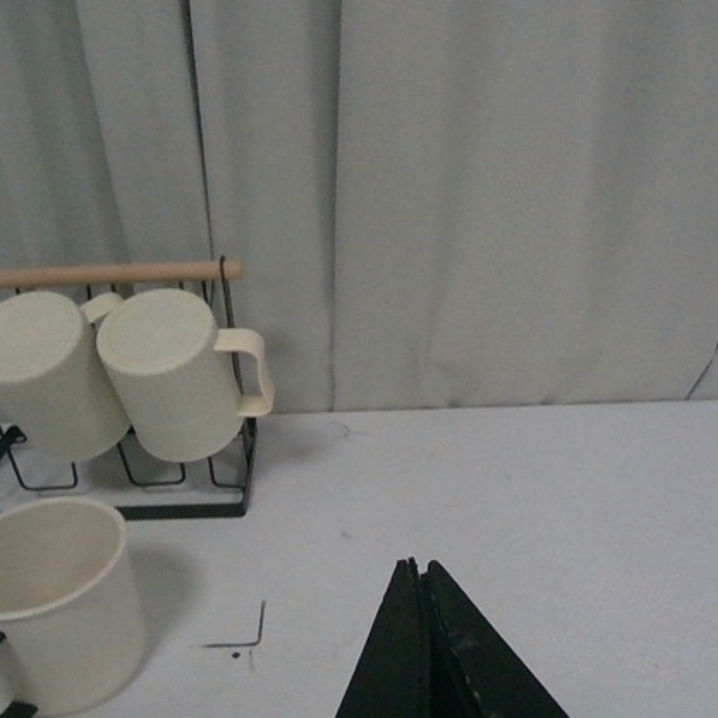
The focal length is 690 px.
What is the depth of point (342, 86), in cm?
44.9
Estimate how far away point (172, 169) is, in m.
0.484
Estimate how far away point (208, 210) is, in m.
0.505
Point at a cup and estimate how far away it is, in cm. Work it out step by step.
Location: (43, 583)
Endpoints: (14, 507), (53, 713)
Apparent span = √((53 − 14)² + (713 − 507)²) = 210 px
Actual span ≈ 11.3 cm
Distance = focal length × actual span ÷ apparent span = 690 × 11.3 ÷ 210 = 37.1 cm
